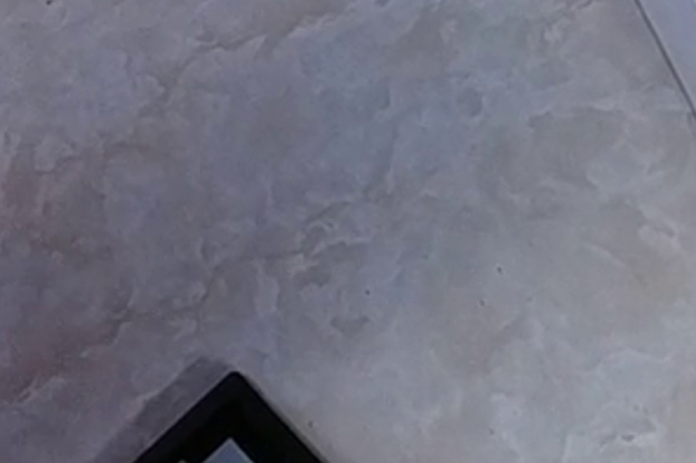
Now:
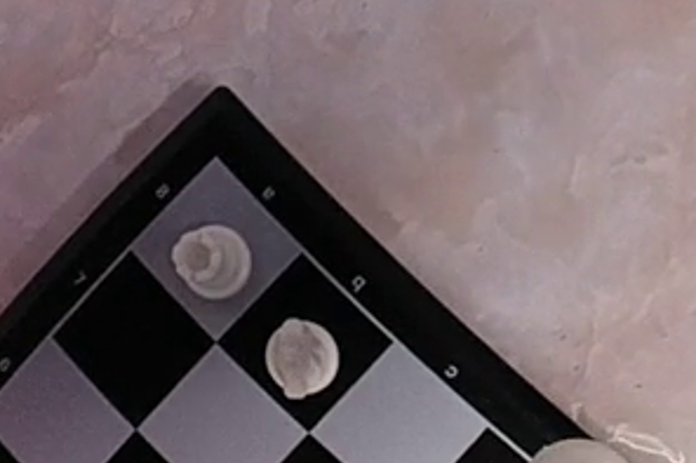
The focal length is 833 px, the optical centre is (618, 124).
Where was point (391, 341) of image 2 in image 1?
out of view
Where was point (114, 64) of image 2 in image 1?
[133, 336]
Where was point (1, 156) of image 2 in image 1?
[28, 410]
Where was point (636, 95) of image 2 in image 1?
[624, 376]
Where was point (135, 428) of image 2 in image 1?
out of view
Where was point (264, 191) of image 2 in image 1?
out of view
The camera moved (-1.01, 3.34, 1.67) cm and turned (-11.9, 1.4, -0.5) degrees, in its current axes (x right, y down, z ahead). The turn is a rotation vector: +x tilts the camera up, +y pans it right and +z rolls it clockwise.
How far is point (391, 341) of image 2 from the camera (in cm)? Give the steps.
Same point in image 1: out of view, so can't triangulate
Estimated depth ≈ 19.5 cm
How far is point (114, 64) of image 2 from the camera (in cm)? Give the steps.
Same point in image 1: (133, 336)
Lens distortion: too large to triangulate
Estimated depth ≈ 20.2 cm
